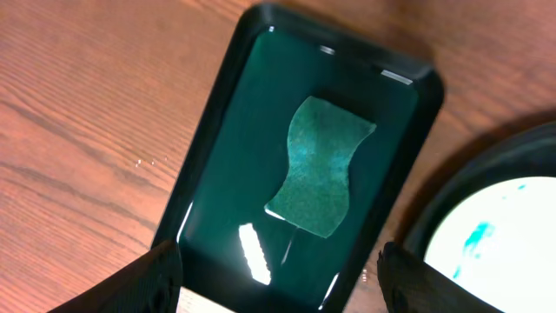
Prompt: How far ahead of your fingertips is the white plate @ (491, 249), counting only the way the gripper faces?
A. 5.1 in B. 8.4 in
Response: A.

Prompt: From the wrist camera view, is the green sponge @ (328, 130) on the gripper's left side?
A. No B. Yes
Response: A.

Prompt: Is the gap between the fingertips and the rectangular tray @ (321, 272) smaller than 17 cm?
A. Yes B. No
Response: B.

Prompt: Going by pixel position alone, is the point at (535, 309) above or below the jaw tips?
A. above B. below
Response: B.

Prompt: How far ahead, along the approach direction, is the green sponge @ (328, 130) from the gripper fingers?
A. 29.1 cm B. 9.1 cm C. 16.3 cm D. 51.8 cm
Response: C.

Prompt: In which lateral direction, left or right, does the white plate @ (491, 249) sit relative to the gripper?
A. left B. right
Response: B.

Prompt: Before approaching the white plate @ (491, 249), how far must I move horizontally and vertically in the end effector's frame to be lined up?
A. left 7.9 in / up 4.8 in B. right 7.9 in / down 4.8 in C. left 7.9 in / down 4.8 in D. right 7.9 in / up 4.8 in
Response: B.

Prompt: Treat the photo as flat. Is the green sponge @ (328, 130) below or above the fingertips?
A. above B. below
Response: A.

